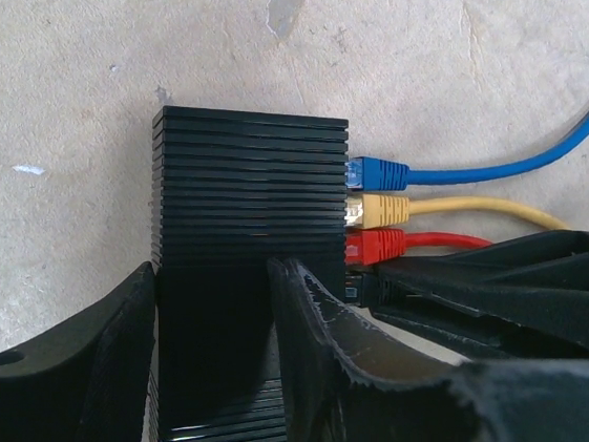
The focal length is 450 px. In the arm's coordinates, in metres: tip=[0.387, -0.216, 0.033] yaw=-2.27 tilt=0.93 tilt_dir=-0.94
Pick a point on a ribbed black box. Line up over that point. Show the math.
Ribbed black box: at (249, 168)
Where the gripper would land: (227, 267)
Error right in the image ≈ 0.006 m
Error up in the image ≈ 0.032 m
Image right, in the arm's axes = (cos(yaw), sin(yaw)) = (cos(-2.27), sin(-2.27)) = (-0.644, -0.765)
Image up, in the arm's axes = (-sin(yaw), cos(yaw)) = (0.765, -0.644)
Move = error right × image right + error up × image up = 0.006 × (-0.644, -0.765) + 0.032 × (0.765, -0.644) = (0.021, -0.025) m
Target = tip + move = (0.387, -0.216) + (0.021, -0.025) = (0.408, -0.241) m
Length of the move = √(0.021² + (-0.025)²) = 0.033 m
Lined up before the move (within 0.02 m)? 0.033 ≥ 0.02, so no
